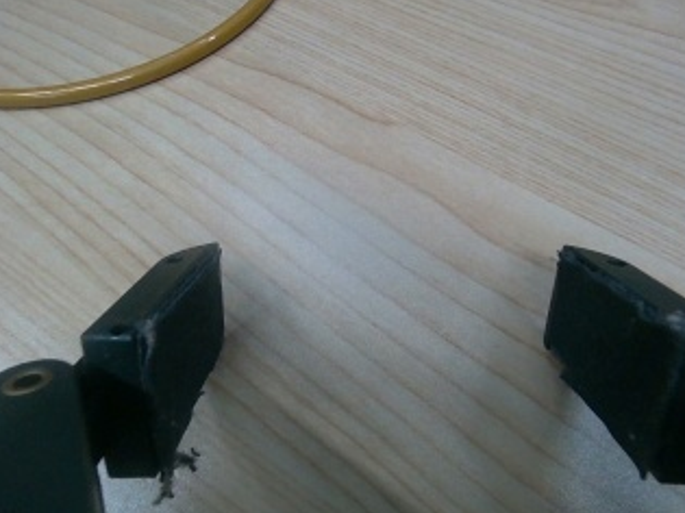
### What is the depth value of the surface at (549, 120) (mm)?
166

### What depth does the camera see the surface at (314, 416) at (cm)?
12.8

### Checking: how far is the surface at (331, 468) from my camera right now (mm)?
123

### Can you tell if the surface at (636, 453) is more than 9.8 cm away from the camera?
no

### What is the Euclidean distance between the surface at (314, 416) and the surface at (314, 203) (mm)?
68

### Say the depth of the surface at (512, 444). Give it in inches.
4.8

